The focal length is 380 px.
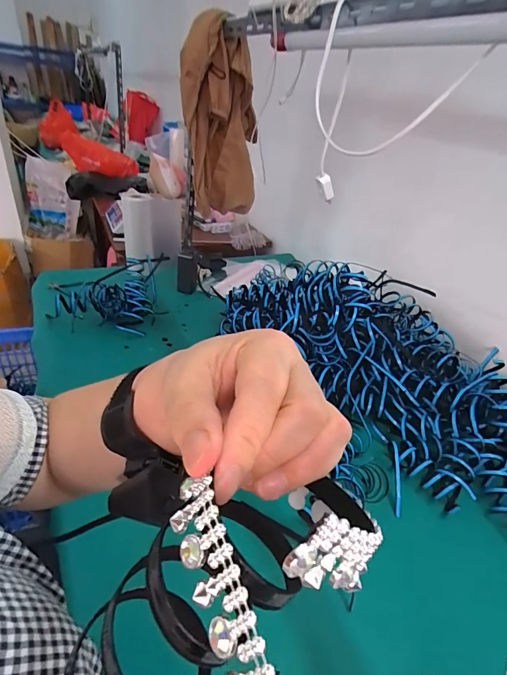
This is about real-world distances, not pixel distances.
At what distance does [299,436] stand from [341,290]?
0.73 metres

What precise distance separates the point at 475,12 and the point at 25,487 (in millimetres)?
609

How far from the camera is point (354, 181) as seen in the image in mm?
1157

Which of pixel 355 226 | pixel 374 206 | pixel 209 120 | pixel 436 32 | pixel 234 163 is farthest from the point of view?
pixel 355 226

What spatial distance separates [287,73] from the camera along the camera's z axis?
0.78m

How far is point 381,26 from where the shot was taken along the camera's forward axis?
522mm

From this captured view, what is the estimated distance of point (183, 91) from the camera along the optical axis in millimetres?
1011

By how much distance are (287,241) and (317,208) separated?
32.4cm

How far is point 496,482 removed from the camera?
672mm

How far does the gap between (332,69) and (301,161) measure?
51.6 centimetres

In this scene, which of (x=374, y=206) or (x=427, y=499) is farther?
(x=374, y=206)

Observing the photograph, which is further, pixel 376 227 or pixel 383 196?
pixel 376 227

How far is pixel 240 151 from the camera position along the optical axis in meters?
1.09

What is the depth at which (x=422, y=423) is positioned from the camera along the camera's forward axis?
28.72 inches

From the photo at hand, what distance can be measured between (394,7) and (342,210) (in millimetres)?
853

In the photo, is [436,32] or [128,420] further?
[436,32]

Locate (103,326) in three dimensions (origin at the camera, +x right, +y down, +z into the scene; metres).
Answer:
(-0.392, -0.027, 0.982)

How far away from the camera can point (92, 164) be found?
2.19 meters

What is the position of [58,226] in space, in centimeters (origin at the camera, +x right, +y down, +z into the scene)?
(-120.7, -68.9, 233.8)

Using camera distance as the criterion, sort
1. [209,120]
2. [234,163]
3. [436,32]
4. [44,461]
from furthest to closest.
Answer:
[234,163] → [209,120] → [436,32] → [44,461]

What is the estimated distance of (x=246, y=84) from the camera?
0.96 meters

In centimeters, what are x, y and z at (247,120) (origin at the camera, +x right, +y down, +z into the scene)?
(-1.7, -61.3, 106.9)

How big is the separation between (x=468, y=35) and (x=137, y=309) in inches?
32.49
